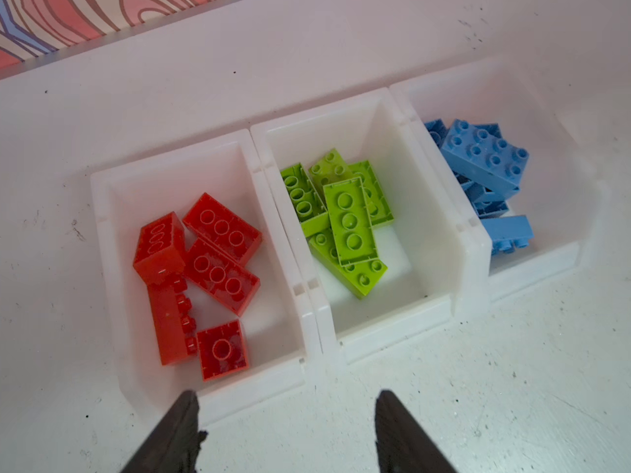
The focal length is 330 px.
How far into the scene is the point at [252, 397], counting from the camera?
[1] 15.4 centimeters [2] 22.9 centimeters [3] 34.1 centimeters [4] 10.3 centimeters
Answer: [2]
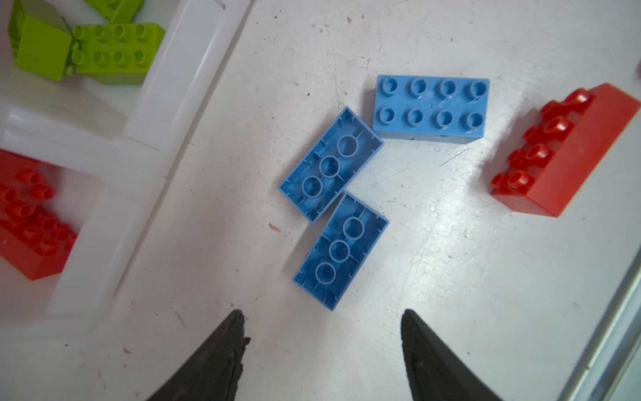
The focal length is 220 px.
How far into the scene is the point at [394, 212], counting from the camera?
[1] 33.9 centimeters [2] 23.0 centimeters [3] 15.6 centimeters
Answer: [3]
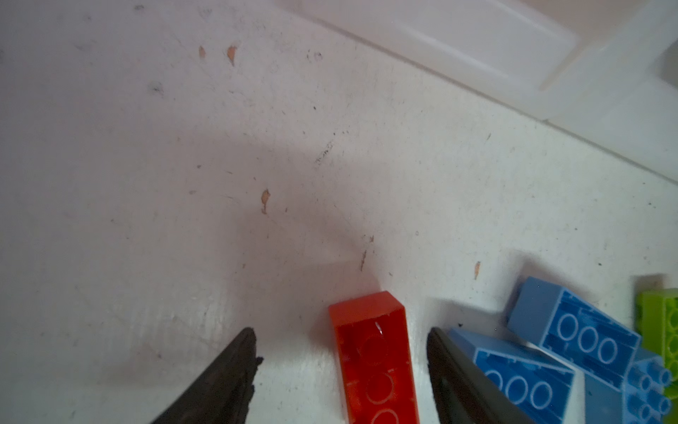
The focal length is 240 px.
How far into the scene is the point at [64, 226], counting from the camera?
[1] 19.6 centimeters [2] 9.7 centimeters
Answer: [2]
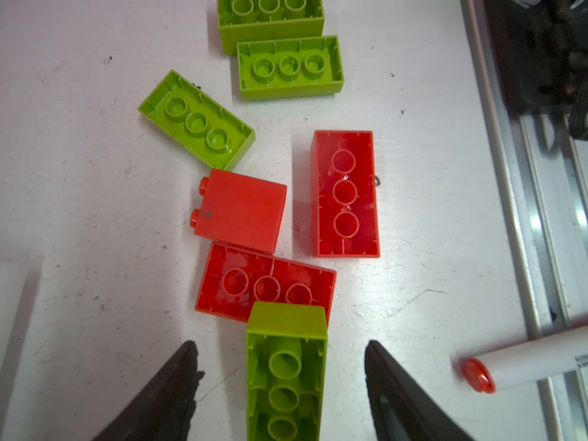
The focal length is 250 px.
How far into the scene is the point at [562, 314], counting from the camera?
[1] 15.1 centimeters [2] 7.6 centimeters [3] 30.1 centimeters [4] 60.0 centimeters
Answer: [1]
